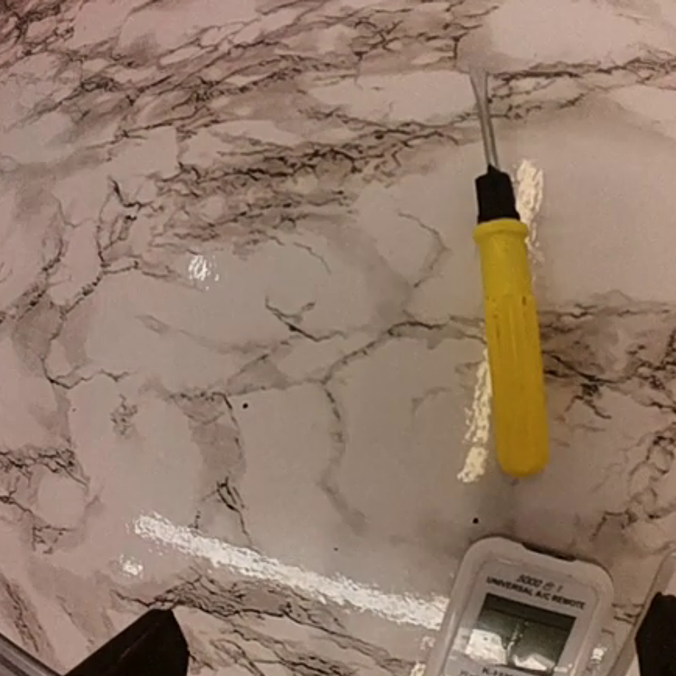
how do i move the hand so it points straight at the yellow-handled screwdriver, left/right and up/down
Slide 3.0 cm to the right and 5.2 cm up.

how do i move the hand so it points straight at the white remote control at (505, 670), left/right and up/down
Slide 3.0 cm to the right and 6.4 cm down.

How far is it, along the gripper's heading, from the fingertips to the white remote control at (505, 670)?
Roughly 3.0 cm.

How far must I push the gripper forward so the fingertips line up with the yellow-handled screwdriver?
Approximately 10.6 cm.

